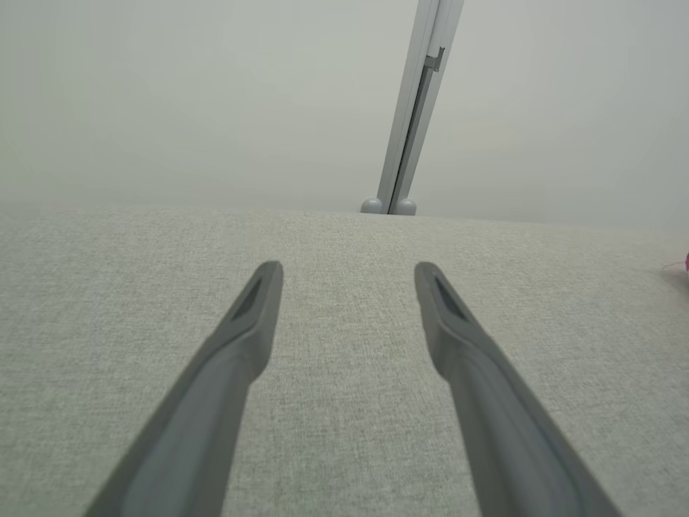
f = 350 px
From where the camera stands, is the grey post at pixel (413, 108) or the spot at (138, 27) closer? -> the spot at (138, 27)
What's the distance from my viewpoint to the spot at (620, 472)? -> 6.3 in
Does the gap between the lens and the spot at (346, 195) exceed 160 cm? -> no
